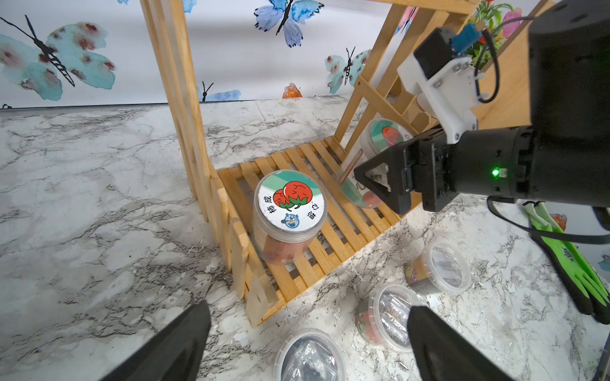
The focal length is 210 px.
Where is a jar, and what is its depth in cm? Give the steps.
Position in the image: (291, 208)
Opposite edges: (253, 215), (325, 219)
Apparent span = √((325 − 253)² + (219 − 215)²) = 72 px
Real span ≈ 7.7 cm
Depth = focal length × real span / apparent span = 210 × 7.7 / 72 = 22.5 cm
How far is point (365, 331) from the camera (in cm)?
26.7
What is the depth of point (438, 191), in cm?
18.6
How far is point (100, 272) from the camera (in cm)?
24.2
